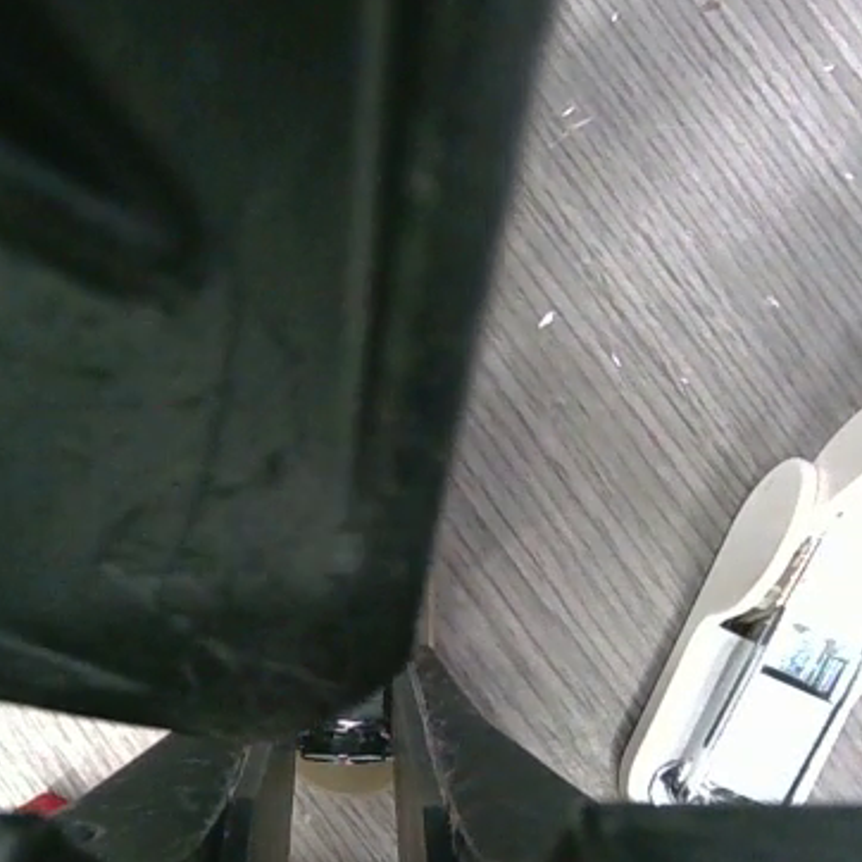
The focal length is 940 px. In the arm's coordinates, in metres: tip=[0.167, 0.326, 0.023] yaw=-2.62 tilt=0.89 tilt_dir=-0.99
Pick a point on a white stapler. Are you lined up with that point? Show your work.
White stapler: pixel (856, 556)
Where the gripper would land if lowered straight down: (351, 653)
Gap right in the image ≈ 0.075 m
Gap up in the image ≈ 0.016 m
Image right, in the arm's axes = (cos(yaw), sin(yaw)) = (cos(-2.62), sin(-2.62)) = (-0.867, -0.498)
Image up, in the arm's axes = (-sin(yaw), cos(yaw)) = (0.498, -0.867)
Move = gap right * image right + gap up * image up = 0.075 * (-0.867, -0.498) + 0.016 * (0.498, -0.867) = (-0.057, -0.051) m
Target = tip + move = (0.167, 0.326) + (-0.057, -0.051) = (0.110, 0.275) m
Length of the move = sqrt((-0.057)^2 + (-0.051)^2) = 0.076 m
Lined up (within 0.02 m)? 0.076 >= 0.02, so no
